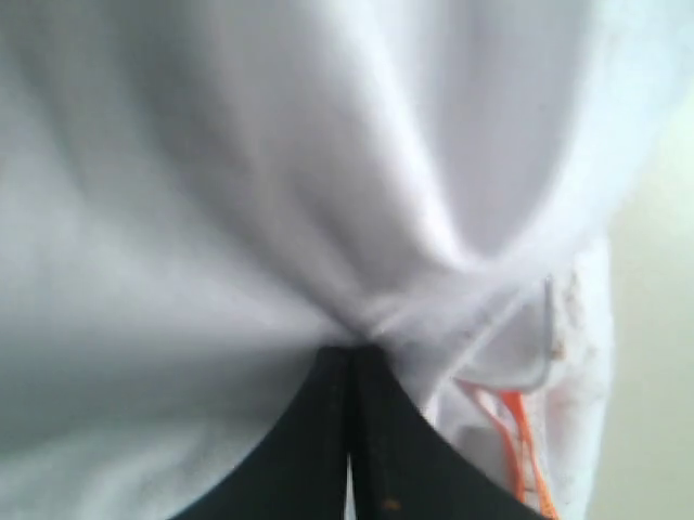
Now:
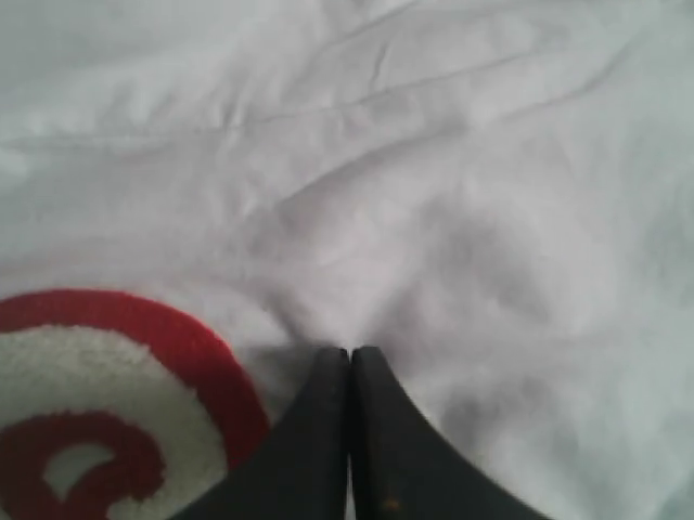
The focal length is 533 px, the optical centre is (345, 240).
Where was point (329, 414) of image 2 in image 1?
on the gripper
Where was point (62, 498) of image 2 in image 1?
out of view
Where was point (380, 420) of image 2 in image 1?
on the gripper
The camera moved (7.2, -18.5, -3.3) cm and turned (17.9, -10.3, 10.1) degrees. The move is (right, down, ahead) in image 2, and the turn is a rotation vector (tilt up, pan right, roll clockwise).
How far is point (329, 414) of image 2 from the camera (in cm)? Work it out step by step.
Same point in image 1: it moves with the camera, so can't triangulate
Depth by eye ≈ 8.7 cm
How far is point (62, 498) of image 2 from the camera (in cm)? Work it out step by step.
Same point in image 1: out of view, so can't triangulate
Depth by eye ≈ 11.8 cm
